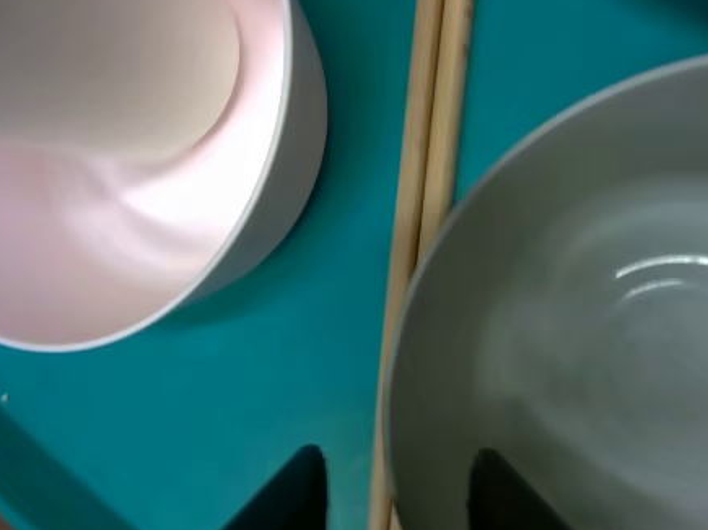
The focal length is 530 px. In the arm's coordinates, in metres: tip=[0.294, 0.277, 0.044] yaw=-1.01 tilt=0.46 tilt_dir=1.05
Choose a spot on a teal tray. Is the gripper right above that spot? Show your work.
Teal tray: pixel (116, 441)
Where the gripper would land: (436, 408)
Gap right in the picture ≈ -0.103 m
Gap up in the picture ≈ -0.018 m
Picture right, in the arm's axes = (cos(yaw), sin(yaw)) = (cos(-1.01), sin(-1.01)) = (0.532, -0.847)
Picture up, in the arm's axes = (-sin(yaw), cos(yaw)) = (0.847, 0.532)
Move = gap right × picture right + gap up × picture up = -0.103 × (0.532, -0.847) + (-0.018) × (0.847, 0.532) = (-0.070, 0.078) m
New position = tip + move = (0.294, 0.277) + (-0.070, 0.078) = (0.224, 0.355) m
Length of the move = √((-0.070)² + 0.078²) = 0.105 m
Lined up (within 0.02 m)? 0.105 ≥ 0.02, so no
